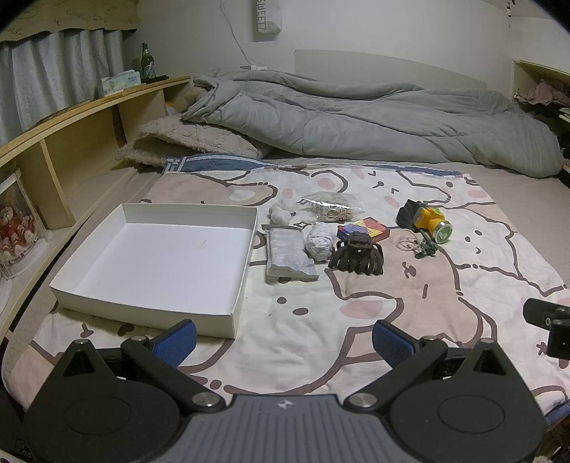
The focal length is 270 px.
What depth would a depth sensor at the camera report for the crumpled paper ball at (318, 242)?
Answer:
0.435 m
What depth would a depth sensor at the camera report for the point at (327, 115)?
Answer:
0.864 m
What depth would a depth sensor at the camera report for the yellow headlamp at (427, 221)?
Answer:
0.495 m
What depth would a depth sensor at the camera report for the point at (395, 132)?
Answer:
0.817 m
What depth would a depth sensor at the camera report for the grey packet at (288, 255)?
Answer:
0.441 m
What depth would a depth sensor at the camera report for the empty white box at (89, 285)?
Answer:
0.388 m
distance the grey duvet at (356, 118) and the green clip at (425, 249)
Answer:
0.640 m
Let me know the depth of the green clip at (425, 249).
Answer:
0.447 m
